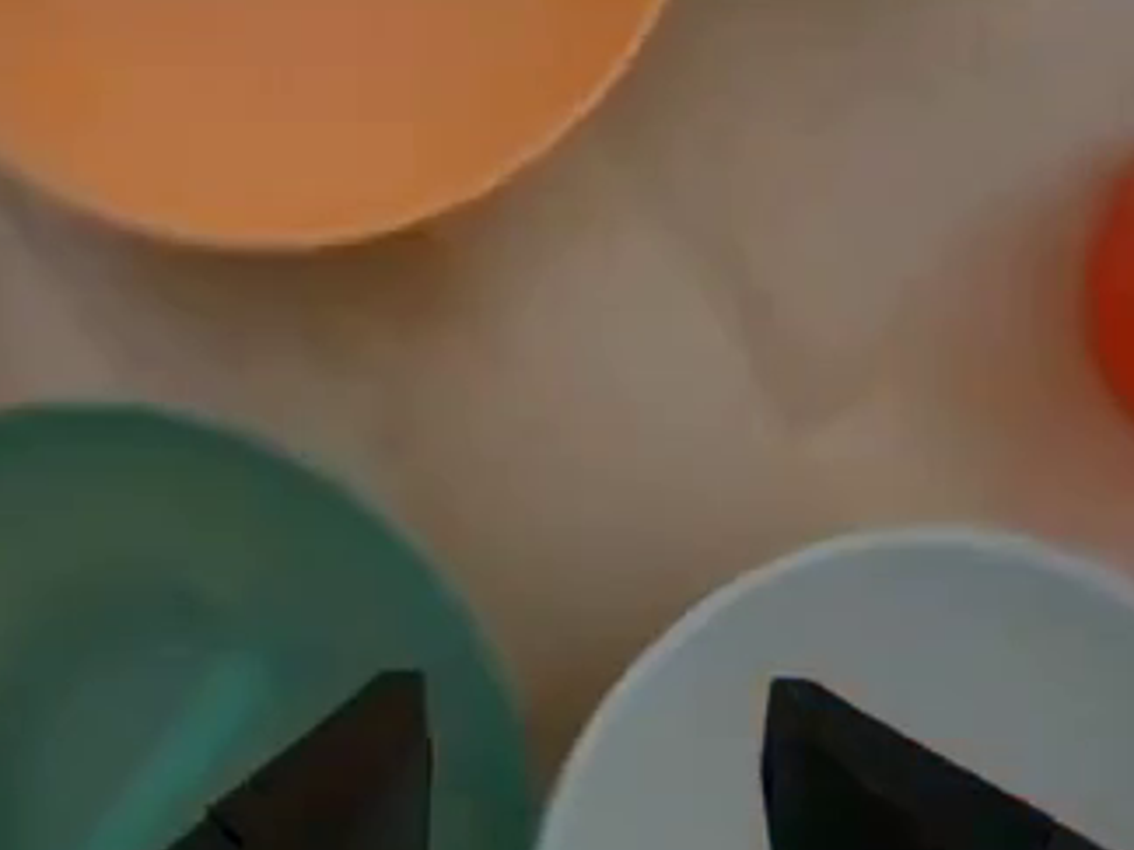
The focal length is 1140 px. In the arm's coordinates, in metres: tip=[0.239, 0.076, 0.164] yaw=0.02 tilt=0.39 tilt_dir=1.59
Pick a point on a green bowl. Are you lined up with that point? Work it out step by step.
Green bowl: at (19, 722)
Going straight down, the gripper lands at: (522, 629)
Offset right in the picture ~ -0.114 m
Offset up in the picture ~ -0.020 m
Picture right, in the arm's axes = (cos(yaw), sin(yaw)) = (cos(0.02), sin(0.02)) = (1.000, 0.020)
Picture up, in the arm's axes = (-sin(yaw), cos(yaw)) = (-0.020, 1.000)
Move = offset right * picture right + offset up * picture up = -0.114 * (1.000, 0.020) + (-0.020) * (-0.020, 1.000) = (-0.114, -0.022) m
Target = tip + move = (0.239, 0.076) + (-0.114, -0.022) = (0.125, 0.054) m
Distance to move = sqrt((-0.114)**2 + (-0.022)**2) = 0.116 m
Lined up (within 0.02 m)? 0.116 >= 0.02, so no
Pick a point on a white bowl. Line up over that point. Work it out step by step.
White bowl: at (1041, 697)
Going straight down, the gripper lands at: (522, 629)
Offset right in the picture ~ 0.120 m
Offset up in the picture ~ -0.015 m
Picture right, in the arm's axes = (cos(yaw), sin(yaw)) = (cos(0.02), sin(0.02)) = (1.000, 0.020)
Picture up, in the arm's axes = (-sin(yaw), cos(yaw)) = (-0.020, 1.000)
Move = offset right * picture right + offset up * picture up = 0.120 * (1.000, 0.020) + (-0.015) * (-0.020, 1.000) = (0.120, -0.013) m
Target = tip + move = (0.239, 0.076) + (0.120, -0.013) = (0.359, 0.063) m
Distance to move = sqrt(0.120**2 + (-0.013)**2) = 0.121 m
Lined up already (within 0.02 m)? 0.121 >= 0.02, so no
